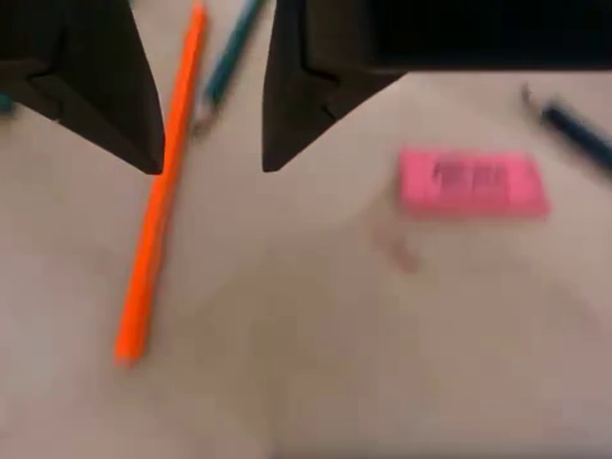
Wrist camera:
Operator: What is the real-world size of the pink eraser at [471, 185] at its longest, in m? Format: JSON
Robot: {"value_m": 0.051}
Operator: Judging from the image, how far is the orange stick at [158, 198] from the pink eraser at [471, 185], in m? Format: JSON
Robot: {"value_m": 0.114}
